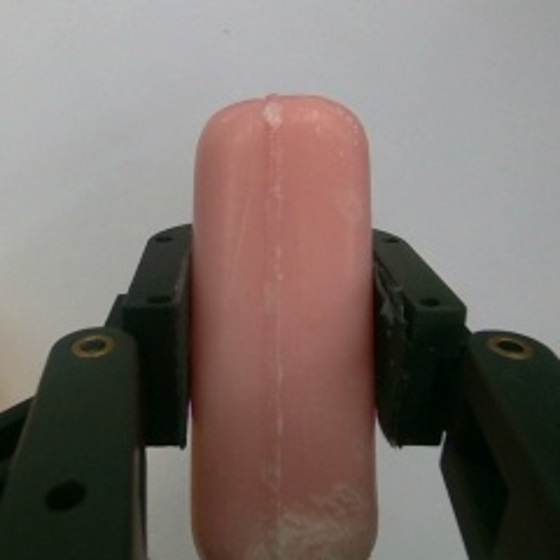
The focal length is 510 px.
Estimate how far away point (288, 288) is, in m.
0.082
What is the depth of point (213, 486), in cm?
8.3
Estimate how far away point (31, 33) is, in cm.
30.5
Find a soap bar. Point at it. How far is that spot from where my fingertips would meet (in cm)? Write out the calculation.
Where the fingertips would meet: pixel (262, 258), depth ~ 10.8 cm
Soap bar: pixel (283, 339), depth ~ 8.1 cm
Ahead = object depth - fingertip depth = 8.1 - 10.8 = -2.7 cm
Right of the fingertips ~ 0.2 cm
Down from the fingertips ~ 1.4 cm
Straight-line distance = sqrt(ahead**2 + right**2 + down**2) = sqrt((-2.7)**2 + 0.2**2 + 1.4**2) = 3.0 cm
